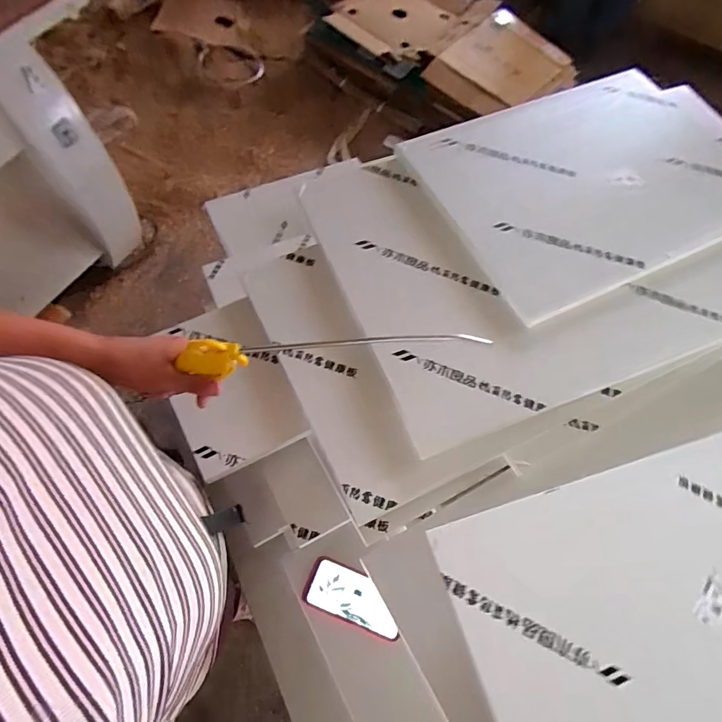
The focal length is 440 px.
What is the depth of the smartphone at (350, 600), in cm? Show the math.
Edges: (303, 589), (398, 632)
True size across the line of sight: about 16.8 cm
Apparent size = sqrt((398 - 303)^2 + (632 - 589)^2) = 104 px
Depth = focal length * true size / apparent size = 440 * 16.8 / 104 = 71.1 cm
